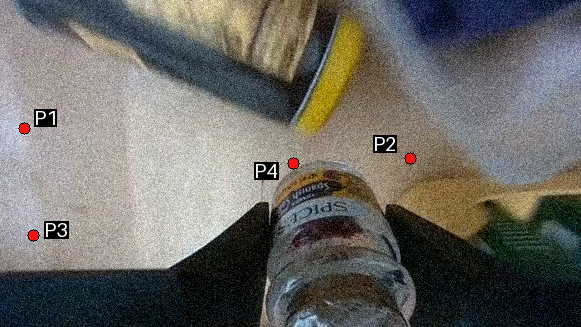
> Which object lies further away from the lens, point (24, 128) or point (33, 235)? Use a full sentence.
For point (24, 128) versus point (33, 235), the deeper object is point (33, 235).
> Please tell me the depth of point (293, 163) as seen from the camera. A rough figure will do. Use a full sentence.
In this image, the depth of point (293, 163) is roughly 7 inches.
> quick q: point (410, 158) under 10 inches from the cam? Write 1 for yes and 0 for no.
1
